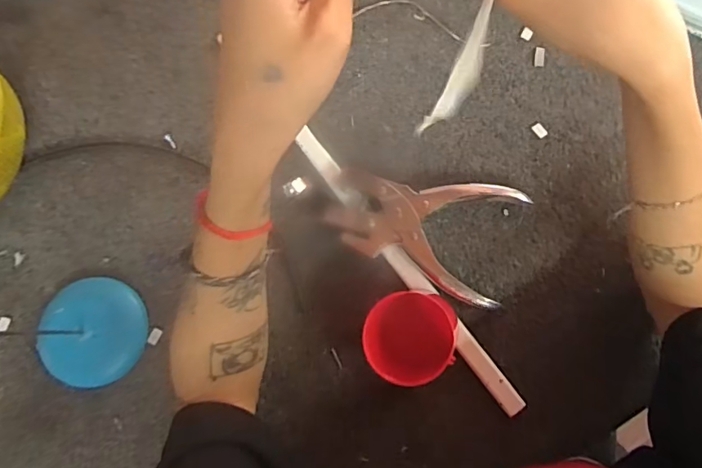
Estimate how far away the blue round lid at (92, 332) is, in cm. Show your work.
Edges: (37, 332), (148, 332)
True size parallel to the image plane ≈ 8.8 cm
Size in pixels = 148 - 37 = 111 px
Focal length ≈ 510 px
Distance = focal length × true size / size in pixels = 510 × 8.8 / 111 = 40.4 cm
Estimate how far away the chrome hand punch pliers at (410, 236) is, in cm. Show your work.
Edges: (324, 219), (531, 201)
True size parallel to the image plane ≈ 16.9 cm
Size in pixels = √((531 - 324)² + (219 - 201)²) = 208 px
Distance = focal length × true size / size in pixels = 510 × 16.9 / 208 = 41.4 cm
